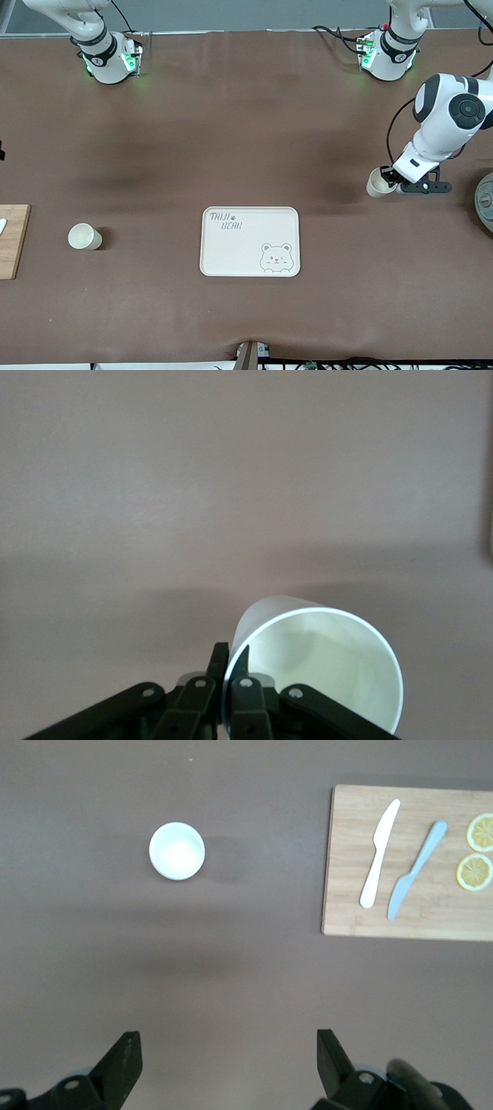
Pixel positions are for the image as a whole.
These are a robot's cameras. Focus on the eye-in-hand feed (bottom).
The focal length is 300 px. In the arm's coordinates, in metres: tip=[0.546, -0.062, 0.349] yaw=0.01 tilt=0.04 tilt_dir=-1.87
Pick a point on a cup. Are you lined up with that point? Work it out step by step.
Cup: pixel (177, 850)
Where the gripper would land: (242, 930)
Error right in the picture ~ -0.092 m
Error up in the picture ~ 0.128 m
Picture right, in the arm's axes = (cos(yaw), sin(yaw)) = (cos(0.01), sin(0.01)) = (1.000, 0.010)
Picture up, in the arm's axes = (-sin(yaw), cos(yaw)) = (-0.010, 1.000)
Move = error right * picture right + error up * picture up = -0.092 * (1.000, 0.010) + 0.128 * (-0.010, 1.000) = (-0.093, 0.127) m
Target = tip + move = (0.546, -0.062) + (-0.093, 0.127) = (0.453, 0.065) m
Distance to move = sqrt((-0.093)**2 + 0.127**2) = 0.157 m
Lined up (within 0.02 m)? 0.157 >= 0.02, so no
